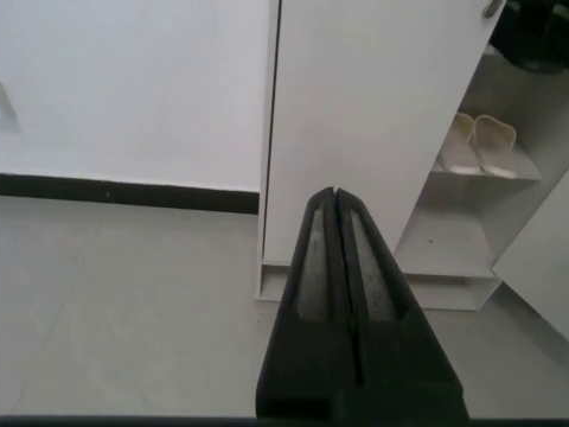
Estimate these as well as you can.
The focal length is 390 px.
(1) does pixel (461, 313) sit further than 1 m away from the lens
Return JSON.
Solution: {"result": false}
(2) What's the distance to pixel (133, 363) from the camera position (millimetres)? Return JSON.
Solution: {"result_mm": 718}
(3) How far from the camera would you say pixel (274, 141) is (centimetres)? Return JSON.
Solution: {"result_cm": 51.3}
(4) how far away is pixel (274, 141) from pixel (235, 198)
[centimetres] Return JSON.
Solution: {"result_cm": 45.7}
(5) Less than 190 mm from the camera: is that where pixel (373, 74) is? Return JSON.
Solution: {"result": false}
